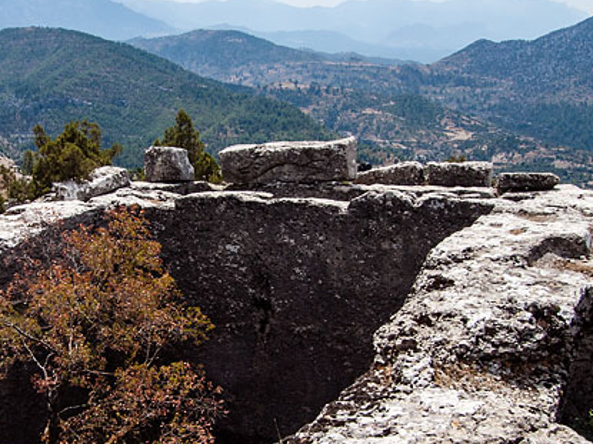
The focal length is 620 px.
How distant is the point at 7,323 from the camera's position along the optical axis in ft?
31.0

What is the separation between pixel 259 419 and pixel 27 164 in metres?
47.3

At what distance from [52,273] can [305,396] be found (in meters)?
6.52

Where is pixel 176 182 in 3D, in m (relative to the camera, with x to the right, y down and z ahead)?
(-3.26, -1.08, 16.49)

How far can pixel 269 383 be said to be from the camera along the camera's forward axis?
47.5ft

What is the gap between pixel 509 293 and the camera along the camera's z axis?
27.3ft

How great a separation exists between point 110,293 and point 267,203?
4589 millimetres

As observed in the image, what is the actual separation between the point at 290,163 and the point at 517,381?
919 cm

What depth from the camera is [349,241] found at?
1349 cm

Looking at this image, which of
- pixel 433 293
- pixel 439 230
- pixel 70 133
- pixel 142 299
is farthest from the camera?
pixel 70 133

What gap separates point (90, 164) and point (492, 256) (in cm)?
1693

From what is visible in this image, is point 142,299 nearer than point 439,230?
Yes

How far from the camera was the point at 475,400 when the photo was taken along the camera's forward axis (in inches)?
264

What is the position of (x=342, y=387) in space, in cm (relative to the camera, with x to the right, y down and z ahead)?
(98, 369, 1374)

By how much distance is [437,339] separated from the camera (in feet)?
25.1

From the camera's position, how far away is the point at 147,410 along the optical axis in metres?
9.68

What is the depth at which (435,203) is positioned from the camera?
12.9m

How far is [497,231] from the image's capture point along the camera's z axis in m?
10.9

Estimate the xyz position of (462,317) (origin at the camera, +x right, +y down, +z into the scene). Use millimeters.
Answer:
(1982, 1189, 7869)

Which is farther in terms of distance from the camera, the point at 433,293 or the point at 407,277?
the point at 407,277

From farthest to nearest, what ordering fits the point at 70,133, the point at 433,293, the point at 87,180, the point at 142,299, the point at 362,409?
the point at 70,133 → the point at 87,180 → the point at 142,299 → the point at 433,293 → the point at 362,409

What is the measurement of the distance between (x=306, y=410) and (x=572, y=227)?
6.83 m
